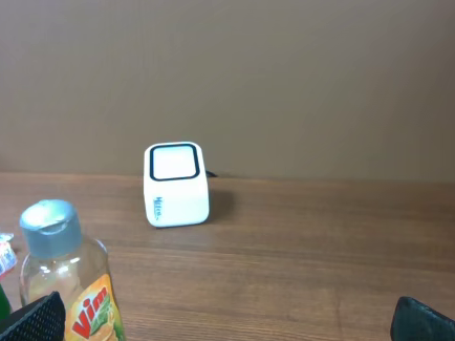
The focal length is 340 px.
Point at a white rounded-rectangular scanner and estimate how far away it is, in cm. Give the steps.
Pixel: (174, 171)
Endpoints: (144, 186), (207, 181)
Apparent size = √((207 − 144)² + (186 − 181)²) = 63 px
True size ≈ 8.8 cm
Distance from the camera = focal length × true size ÷ apparent size = 340 × 8.8 ÷ 63 = 47.5 cm
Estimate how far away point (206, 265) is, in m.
0.41
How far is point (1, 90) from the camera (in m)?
0.63
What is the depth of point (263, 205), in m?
0.54
